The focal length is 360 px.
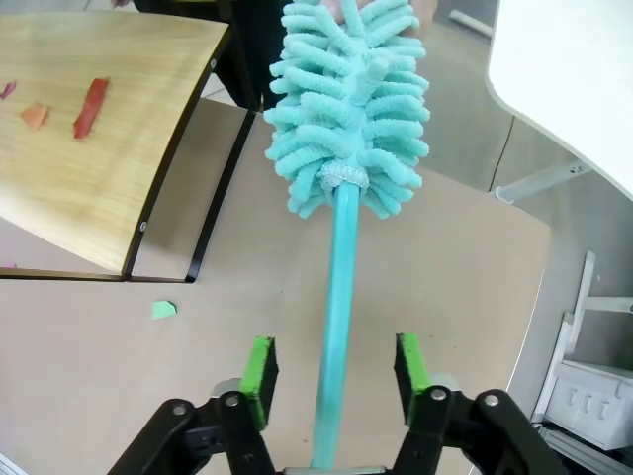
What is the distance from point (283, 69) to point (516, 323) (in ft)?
1.299

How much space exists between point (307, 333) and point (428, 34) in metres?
1.490

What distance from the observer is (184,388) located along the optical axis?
0.360m

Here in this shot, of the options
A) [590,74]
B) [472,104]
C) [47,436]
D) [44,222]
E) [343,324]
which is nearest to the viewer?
[343,324]

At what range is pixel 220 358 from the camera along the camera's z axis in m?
0.365

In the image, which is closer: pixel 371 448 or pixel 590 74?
pixel 371 448

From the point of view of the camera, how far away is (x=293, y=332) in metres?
0.371

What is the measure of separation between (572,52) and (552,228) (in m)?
1.025

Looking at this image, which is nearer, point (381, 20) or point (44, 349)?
point (381, 20)

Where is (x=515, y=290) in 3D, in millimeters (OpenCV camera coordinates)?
(243, 54, 384)

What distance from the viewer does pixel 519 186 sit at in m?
0.759

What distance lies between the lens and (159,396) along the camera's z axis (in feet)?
1.174

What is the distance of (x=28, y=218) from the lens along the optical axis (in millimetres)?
210

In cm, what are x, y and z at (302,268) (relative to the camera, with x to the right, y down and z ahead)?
(-1.4, 2.4, 37.6)

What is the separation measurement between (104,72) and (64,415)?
1.356 ft

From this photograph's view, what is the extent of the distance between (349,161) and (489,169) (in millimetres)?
1370

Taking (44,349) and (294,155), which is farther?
(44,349)

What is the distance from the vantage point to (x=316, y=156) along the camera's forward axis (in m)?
0.130

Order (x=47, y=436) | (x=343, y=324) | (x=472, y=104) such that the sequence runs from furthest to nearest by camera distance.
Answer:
1. (x=472, y=104)
2. (x=47, y=436)
3. (x=343, y=324)

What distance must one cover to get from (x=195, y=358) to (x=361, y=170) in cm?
31.5

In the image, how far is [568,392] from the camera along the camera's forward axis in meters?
1.098

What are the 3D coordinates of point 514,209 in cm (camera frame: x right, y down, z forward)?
(24.7, -4.5, 39.3)

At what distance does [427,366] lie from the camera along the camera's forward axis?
0.374 m
